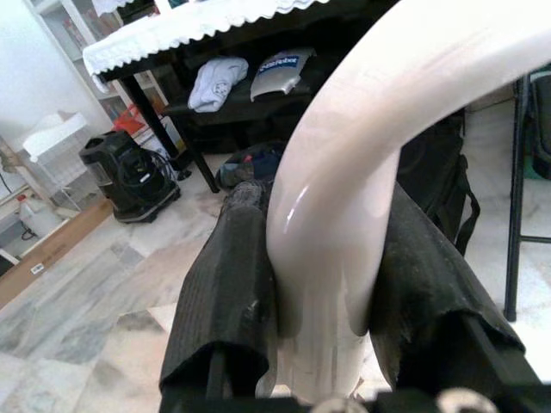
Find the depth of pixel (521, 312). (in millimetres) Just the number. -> 781
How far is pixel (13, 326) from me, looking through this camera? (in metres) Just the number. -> 1.254
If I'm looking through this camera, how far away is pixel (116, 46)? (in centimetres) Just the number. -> 130.2
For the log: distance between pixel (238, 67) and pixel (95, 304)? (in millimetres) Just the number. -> 965
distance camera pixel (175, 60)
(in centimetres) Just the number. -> 123.1
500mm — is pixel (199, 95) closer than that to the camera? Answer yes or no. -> no
